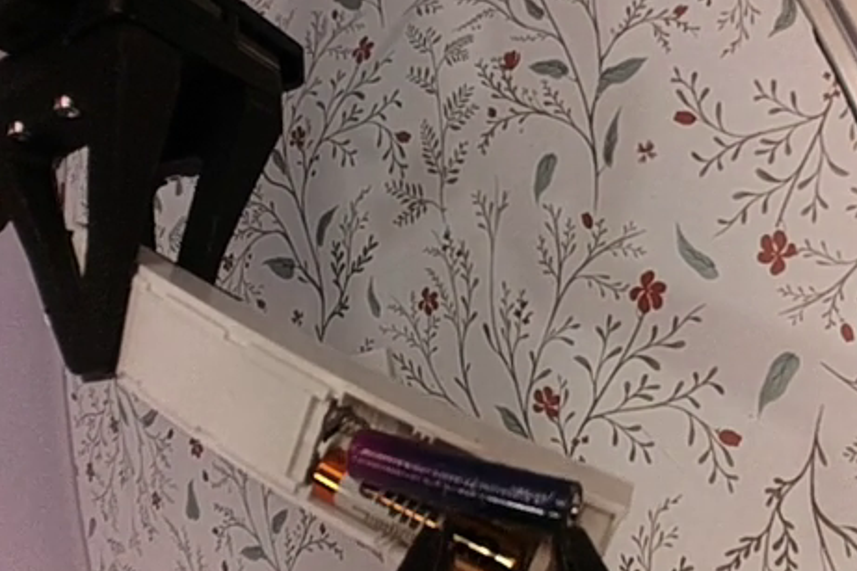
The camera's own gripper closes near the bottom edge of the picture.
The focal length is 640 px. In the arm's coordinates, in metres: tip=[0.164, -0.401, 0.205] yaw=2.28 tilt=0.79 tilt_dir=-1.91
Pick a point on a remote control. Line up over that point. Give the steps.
Remote control: at (218, 369)
Where the gripper would land: (529, 542)
Gap right in the image ≈ -0.064 m
Gap up in the image ≈ 0.030 m
Image right, in the arm's axes = (cos(yaw), sin(yaw)) = (cos(2.28), sin(2.28)) = (-0.651, 0.759)
Image up, in the arm's axes = (-sin(yaw), cos(yaw)) = (-0.759, -0.651)
Move = gap right · image right + gap up · image up = -0.064 · (-0.651, 0.759) + 0.030 · (-0.759, -0.651) = (0.019, -0.068) m
Target = tip + move = (0.164, -0.401) + (0.019, -0.068) = (0.183, -0.469) m
Length of the move = √(0.019² + (-0.068)²) = 0.071 m
Already lined up (within 0.02 m)? 0.071 ≥ 0.02, so no
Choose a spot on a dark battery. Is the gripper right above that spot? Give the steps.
Dark battery: at (461, 486)
Where the gripper would land: (529, 542)
Gap right in the image ≈ -0.011 m
Gap up in the image ≈ 0.011 m
Image right, in the arm's axes = (cos(yaw), sin(yaw)) = (cos(2.28), sin(2.28)) = (-0.651, 0.759)
Image up, in the arm's axes = (-sin(yaw), cos(yaw)) = (-0.759, -0.651)
Move = gap right · image right + gap up · image up = -0.011 · (-0.651, 0.759) + 0.011 · (-0.759, -0.651) = (-0.001, -0.016) m
Target = tip + move = (0.164, -0.401) + (-0.001, -0.016) = (0.163, -0.417) m
Length of the move = √((-0.001)² + (-0.016)²) = 0.016 m
Lined up (within 0.02 m)? 0.016 < 0.02, so yes
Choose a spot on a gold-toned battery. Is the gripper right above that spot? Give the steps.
Gold-toned battery: at (471, 544)
Where the gripper would land: (529, 542)
Gap right in the image ≈ -0.010 m
Gap up in the image ≈ -0.001 m
Image right, in the arm's axes = (cos(yaw), sin(yaw)) = (cos(2.28), sin(2.28)) = (-0.651, 0.759)
Image up, in the arm's axes = (-sin(yaw), cos(yaw)) = (-0.759, -0.651)
Move = gap right · image right + gap up · image up = -0.010 · (-0.651, 0.759) + (-0.001) · (-0.759, -0.651) = (0.007, -0.007) m
Target = tip + move = (0.164, -0.401) + (0.007, -0.007) = (0.171, -0.408) m
Length of the move = √(0.007² + (-0.007)²) = 0.010 m
Lined up (within 0.02 m)? 0.010 < 0.02, so yes
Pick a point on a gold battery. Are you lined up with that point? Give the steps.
Gold battery: at (400, 514)
Where the gripper would land: (529, 542)
Gap right in the image ≈ -0.024 m
Gap up in the image ≈ 0.004 m
Image right, in the arm's axes = (cos(yaw), sin(yaw)) = (cos(2.28), sin(2.28)) = (-0.651, 0.759)
Image up, in the arm's axes = (-sin(yaw), cos(yaw)) = (-0.759, -0.651)
Move = gap right · image right + gap up · image up = -0.024 · (-0.651, 0.759) + 0.004 · (-0.759, -0.651) = (0.013, -0.021) m
Target = tip + move = (0.164, -0.401) + (0.013, -0.021) = (0.177, -0.422) m
Length of the move = √(0.013² + (-0.021)²) = 0.025 m
Lined up (within 0.02 m)? 0.025 ≥ 0.02, so no
